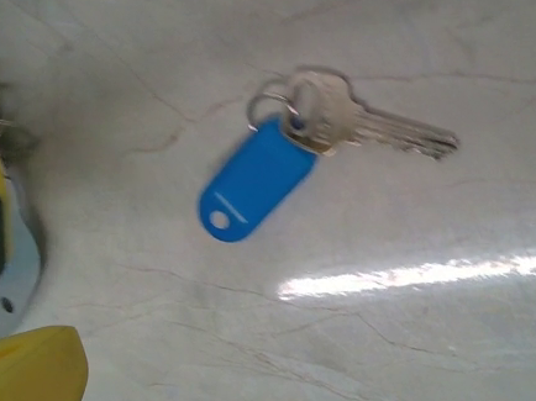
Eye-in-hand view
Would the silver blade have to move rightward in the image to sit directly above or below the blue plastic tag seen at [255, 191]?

No

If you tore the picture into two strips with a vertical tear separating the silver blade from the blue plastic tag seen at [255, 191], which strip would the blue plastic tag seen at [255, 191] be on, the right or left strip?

Left

